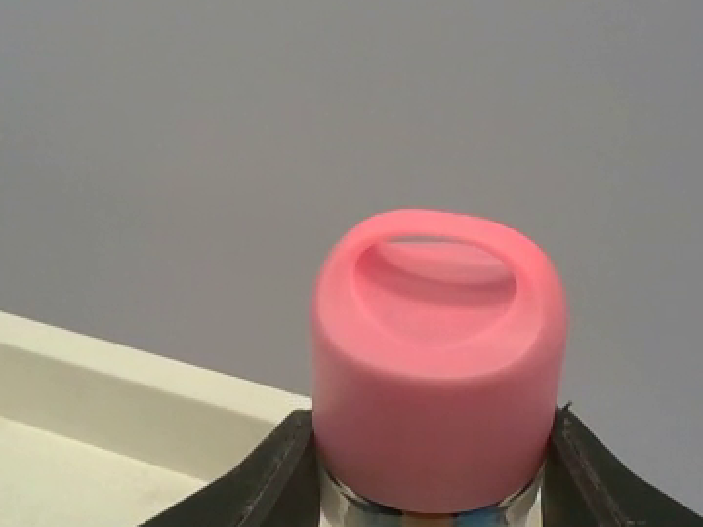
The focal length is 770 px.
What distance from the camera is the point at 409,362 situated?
0.11 meters

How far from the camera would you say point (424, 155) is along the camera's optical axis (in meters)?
0.27

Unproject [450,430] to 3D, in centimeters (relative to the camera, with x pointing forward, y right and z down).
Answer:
(11.3, 1.5, 2.5)

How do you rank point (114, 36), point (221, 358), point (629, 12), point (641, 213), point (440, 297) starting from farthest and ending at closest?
point (221, 358) > point (114, 36) > point (641, 213) > point (629, 12) > point (440, 297)

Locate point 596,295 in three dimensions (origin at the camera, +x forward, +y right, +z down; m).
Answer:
(0.271, 0.089, 0.011)

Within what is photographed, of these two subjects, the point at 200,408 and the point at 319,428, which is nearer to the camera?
the point at 319,428

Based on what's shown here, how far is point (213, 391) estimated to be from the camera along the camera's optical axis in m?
0.27

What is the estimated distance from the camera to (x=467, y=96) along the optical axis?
25.9cm

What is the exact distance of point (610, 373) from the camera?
0.28 metres

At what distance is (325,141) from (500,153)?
0.07 m

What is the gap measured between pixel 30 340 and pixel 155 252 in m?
0.07

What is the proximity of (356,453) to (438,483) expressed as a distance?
0.01 metres

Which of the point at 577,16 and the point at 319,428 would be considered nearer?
the point at 319,428

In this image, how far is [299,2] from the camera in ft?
0.88

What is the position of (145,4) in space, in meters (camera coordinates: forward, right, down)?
(0.291, -0.072, -0.091)

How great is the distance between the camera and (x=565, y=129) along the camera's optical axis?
0.25 metres

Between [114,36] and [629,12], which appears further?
[114,36]

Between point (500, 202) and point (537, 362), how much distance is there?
0.534ft

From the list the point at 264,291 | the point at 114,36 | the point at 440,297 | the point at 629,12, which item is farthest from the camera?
the point at 264,291

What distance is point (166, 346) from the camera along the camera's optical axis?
0.36 meters

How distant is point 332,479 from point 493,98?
6.43 inches

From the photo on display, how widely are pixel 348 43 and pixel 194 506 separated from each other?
7.93 inches

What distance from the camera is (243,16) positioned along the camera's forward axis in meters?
0.28
